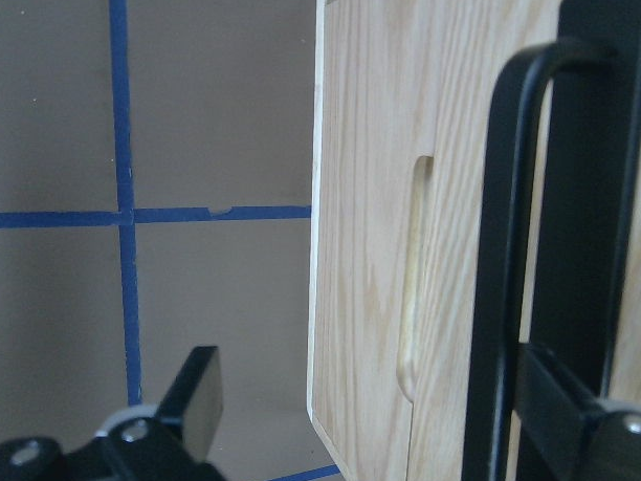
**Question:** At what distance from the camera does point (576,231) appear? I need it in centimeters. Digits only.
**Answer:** 14.4

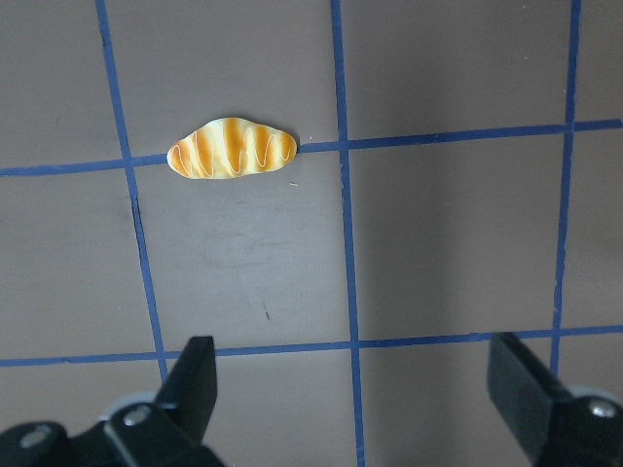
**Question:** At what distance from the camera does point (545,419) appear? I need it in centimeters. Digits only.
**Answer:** 10.9

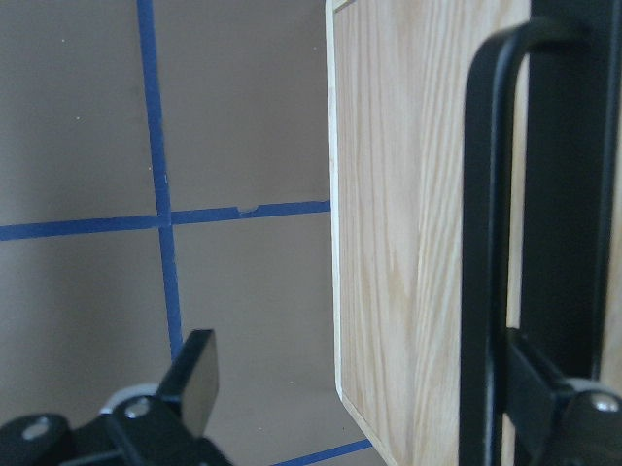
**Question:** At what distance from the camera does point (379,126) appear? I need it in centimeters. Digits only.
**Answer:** 28.7

